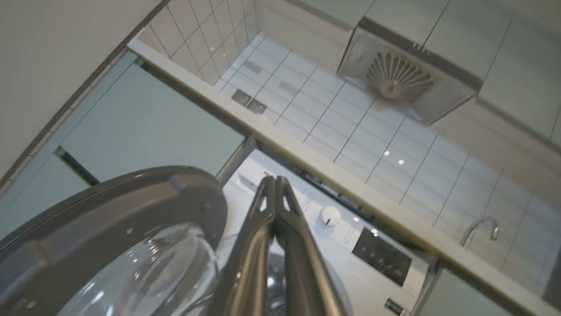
### Compute the depth of pixel [332, 129] in camera coordinates.
121.4 cm

### depth check: pixel [378, 252] beyond pixel [210, 4]?
no

### the depth at pixel [281, 168]?
64.8 cm

### Depth estimate for pixel [145, 81], please.
74.2 cm

### distance from pixel [82, 145] to pixel [74, 172]?
8.9 cm

### Guess how far pixel [74, 172] is from the lens.
70.7 cm

### is the camera less than 100 cm away from pixel [82, 145]
yes

